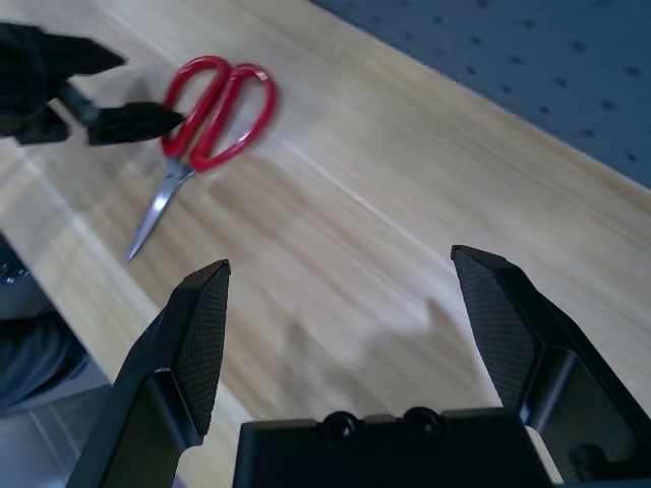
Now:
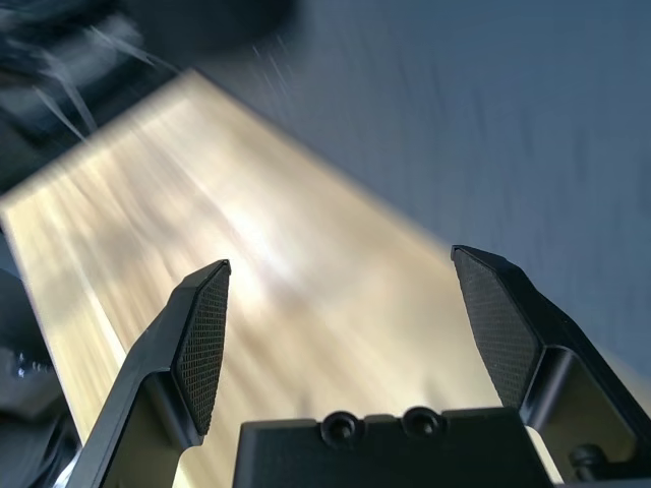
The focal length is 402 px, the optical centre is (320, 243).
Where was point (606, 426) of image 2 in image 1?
on the gripper
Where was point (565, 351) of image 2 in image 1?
on the gripper
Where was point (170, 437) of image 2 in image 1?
on the gripper
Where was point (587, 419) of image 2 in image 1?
on the gripper
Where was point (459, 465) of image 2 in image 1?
on the gripper
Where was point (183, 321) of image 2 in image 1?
on the gripper
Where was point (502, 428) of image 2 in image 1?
on the gripper
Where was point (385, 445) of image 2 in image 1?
on the gripper
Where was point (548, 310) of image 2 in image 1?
on the gripper
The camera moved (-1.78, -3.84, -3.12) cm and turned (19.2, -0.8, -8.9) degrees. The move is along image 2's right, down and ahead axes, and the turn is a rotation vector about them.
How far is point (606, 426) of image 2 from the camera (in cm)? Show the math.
In image 1: it moves with the camera, so can't triangulate
Depth ~ 6.9 cm
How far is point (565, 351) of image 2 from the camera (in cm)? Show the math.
In image 1: it moves with the camera, so can't triangulate
Depth ~ 7.8 cm
